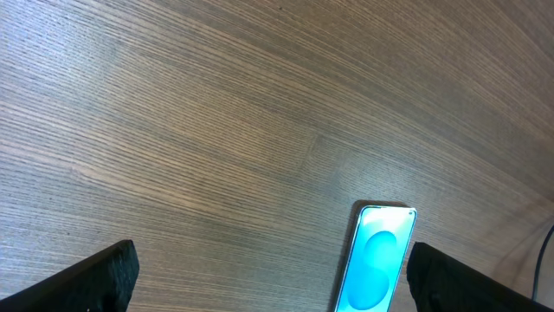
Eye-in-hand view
Prompt: Tell me how much farther the gripper must advance to line up with the phone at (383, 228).
Response: Still 0.155m.

Prompt: Which direction, left or right, aligns the end effector with the phone?
Response: Right, as far as I can tell.

